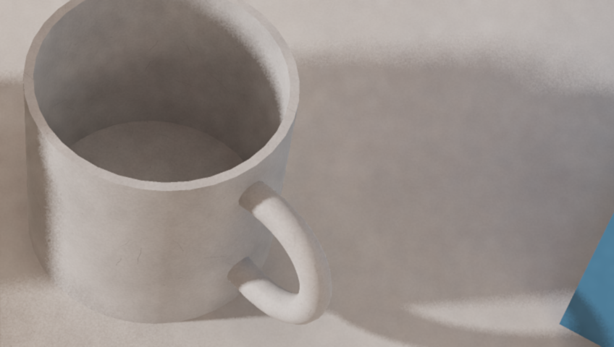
Prompt: Give the 3D distance separating the spot at pixel column 533, row 303 and the spot at pixel column 154, row 126.
1. 26.5 centimeters
2. 14.8 centimeters
Response: 2

Prompt: How distant is the spot at pixel column 182, row 178 from the spot at pixel column 562, row 146?
1. 9.7 centimeters
2. 14.3 centimeters
3. 21.2 centimeters
Response: 2

Prompt: Could you estimate how far the spot at pixel column 182, row 178 is from the camera?
1. 8.9 centimeters
2. 55.8 centimeters
3. 16.4 centimeters
4. 30.3 centimeters
Response: 2

